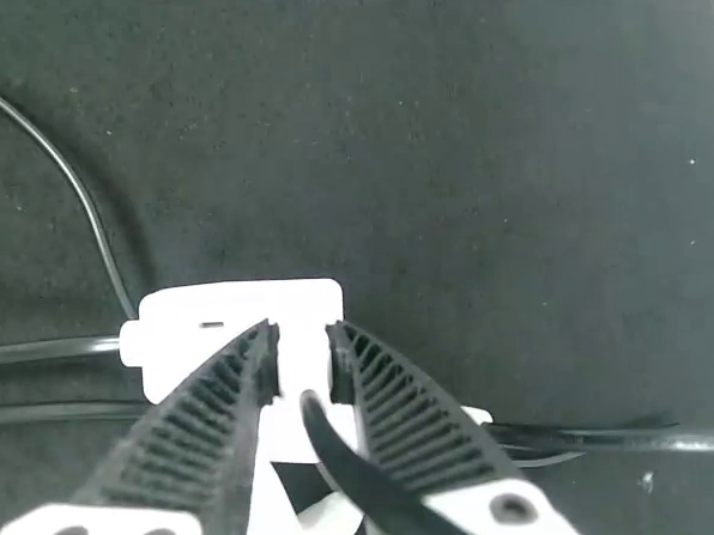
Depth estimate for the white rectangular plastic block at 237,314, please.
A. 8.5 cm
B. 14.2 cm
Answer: B
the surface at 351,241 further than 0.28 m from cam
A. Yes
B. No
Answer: B
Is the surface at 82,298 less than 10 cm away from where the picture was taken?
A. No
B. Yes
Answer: A
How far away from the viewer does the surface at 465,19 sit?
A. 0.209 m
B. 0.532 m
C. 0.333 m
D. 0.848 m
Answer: A
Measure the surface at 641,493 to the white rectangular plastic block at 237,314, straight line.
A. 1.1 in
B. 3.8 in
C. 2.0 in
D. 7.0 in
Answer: D
